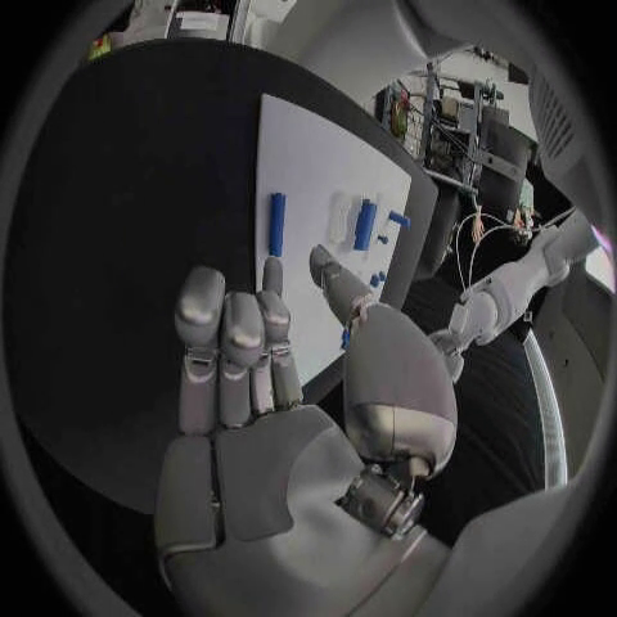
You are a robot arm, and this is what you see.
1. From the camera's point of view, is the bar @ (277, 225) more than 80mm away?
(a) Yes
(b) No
(a) Yes
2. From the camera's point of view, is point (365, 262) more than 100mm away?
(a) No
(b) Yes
(b) Yes
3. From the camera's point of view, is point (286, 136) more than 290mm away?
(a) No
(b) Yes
(a) No
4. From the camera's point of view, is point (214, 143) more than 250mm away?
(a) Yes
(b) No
(b) No
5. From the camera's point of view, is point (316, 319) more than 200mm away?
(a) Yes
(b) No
(a) Yes
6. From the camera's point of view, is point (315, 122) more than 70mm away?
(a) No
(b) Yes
(b) Yes
